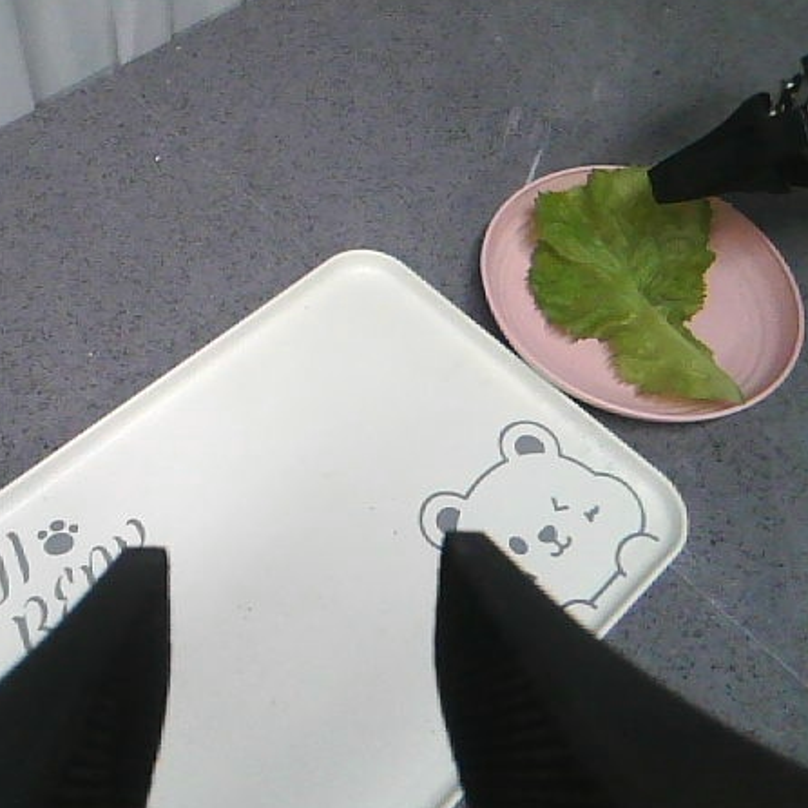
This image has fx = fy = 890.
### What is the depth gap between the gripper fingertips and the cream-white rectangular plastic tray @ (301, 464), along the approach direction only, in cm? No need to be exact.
about 35 centimeters

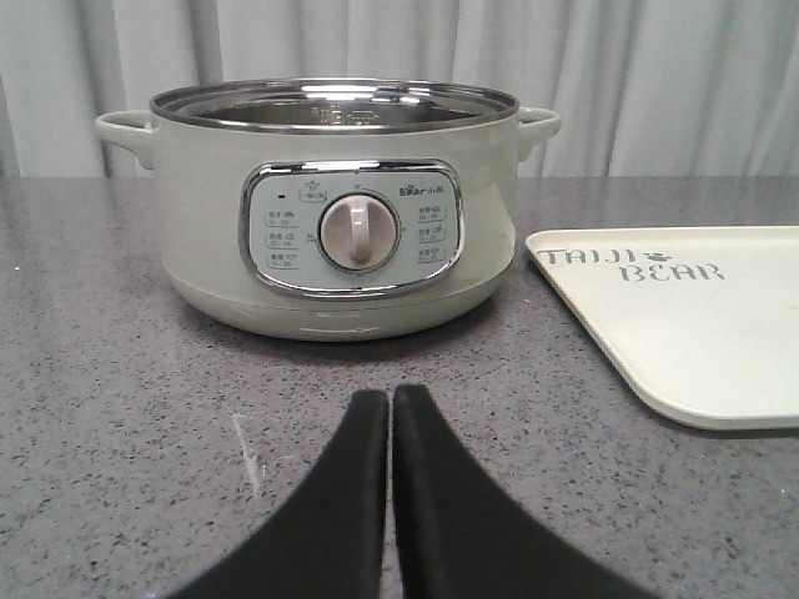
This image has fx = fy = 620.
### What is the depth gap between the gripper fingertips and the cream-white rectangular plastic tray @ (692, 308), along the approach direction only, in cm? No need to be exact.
about 28 centimeters

